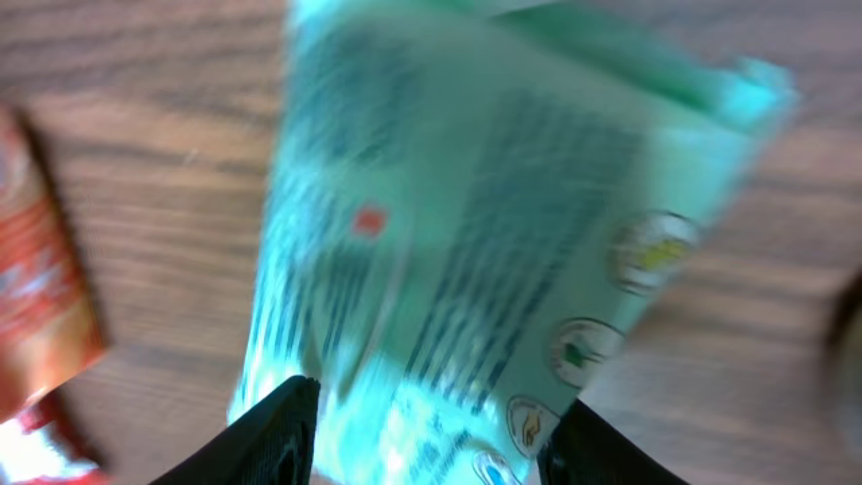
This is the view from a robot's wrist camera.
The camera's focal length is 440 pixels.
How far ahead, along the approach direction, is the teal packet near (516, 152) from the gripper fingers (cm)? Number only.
1.6

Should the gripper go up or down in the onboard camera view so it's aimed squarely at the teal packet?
up

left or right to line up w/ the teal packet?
right

